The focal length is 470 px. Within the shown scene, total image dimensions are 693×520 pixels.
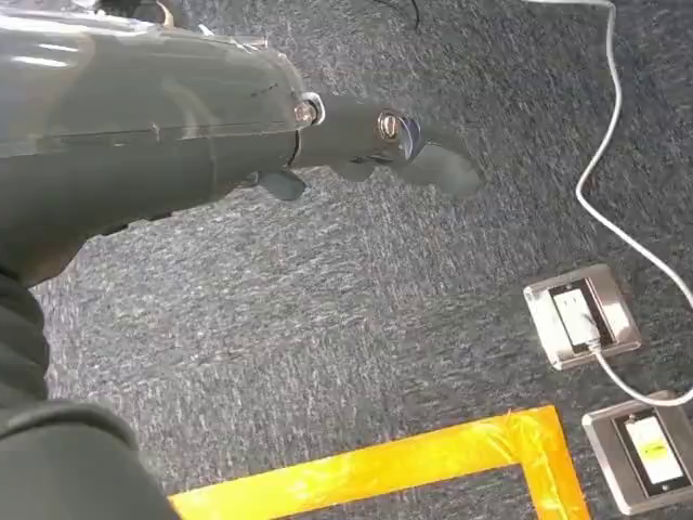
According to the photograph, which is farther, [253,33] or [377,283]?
[253,33]

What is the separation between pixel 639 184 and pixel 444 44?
13.84 inches

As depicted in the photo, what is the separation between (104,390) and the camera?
0.70 m

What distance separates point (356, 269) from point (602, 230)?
1.065 ft

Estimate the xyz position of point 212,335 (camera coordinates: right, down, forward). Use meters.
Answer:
(-0.196, 0.110, 0.683)

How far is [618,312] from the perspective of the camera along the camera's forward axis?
0.55m

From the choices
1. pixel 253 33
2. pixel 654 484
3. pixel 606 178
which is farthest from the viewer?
pixel 253 33

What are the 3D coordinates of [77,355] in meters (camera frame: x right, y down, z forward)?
(-0.424, 0.151, 0.731)

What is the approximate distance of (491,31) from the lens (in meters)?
0.70

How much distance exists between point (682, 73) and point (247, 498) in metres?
0.82

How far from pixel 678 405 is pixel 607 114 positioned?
38.2cm

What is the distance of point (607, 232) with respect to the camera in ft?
1.91

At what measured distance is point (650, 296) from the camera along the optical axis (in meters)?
0.55

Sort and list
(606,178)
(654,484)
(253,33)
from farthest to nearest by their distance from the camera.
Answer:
1. (253,33)
2. (606,178)
3. (654,484)

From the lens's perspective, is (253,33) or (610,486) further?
(253,33)

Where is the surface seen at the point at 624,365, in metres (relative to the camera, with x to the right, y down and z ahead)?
(0.327, 0.125, 0.537)

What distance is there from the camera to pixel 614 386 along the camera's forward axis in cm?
53.4

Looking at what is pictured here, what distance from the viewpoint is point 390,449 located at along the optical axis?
1.906ft

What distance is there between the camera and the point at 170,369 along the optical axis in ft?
2.25

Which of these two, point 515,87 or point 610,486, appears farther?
point 515,87

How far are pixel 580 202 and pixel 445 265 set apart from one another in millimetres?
194

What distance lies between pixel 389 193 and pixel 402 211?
0.04 metres

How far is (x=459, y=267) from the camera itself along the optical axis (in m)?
0.62
